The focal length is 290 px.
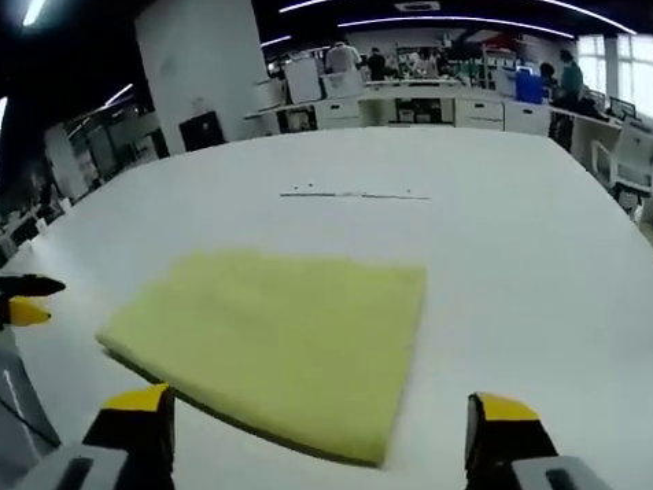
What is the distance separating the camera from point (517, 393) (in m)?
0.177

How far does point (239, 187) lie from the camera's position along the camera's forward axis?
2.244 feet

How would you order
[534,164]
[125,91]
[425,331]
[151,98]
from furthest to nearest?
1. [125,91]
2. [151,98]
3. [534,164]
4. [425,331]

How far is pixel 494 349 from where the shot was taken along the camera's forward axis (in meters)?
0.219

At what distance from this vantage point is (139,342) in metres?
0.272

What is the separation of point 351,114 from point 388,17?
4.542 meters

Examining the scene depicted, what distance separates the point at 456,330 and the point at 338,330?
11.5 cm

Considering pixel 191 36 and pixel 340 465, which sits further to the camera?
pixel 191 36

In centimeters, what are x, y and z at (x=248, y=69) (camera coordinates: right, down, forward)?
(-85.7, -202.4, 278.5)

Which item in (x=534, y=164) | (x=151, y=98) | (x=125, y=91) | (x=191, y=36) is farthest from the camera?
(x=125, y=91)

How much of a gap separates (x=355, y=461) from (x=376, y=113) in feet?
9.377

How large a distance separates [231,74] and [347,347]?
3.219m

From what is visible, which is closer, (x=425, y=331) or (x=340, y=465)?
(x=340, y=465)

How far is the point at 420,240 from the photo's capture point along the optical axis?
377 mm

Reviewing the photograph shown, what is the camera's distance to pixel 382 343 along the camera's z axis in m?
0.248

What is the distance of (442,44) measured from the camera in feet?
15.086

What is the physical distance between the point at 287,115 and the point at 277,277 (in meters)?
3.166

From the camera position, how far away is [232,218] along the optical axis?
20.98 inches

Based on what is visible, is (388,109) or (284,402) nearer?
(284,402)

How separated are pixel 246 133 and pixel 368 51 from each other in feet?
13.574

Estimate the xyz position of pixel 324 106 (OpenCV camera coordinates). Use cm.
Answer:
(-0.8, -115.4, 221.2)

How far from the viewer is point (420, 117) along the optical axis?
4.193 m

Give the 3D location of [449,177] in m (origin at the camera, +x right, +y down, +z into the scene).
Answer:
(0.249, -0.138, 0.540)
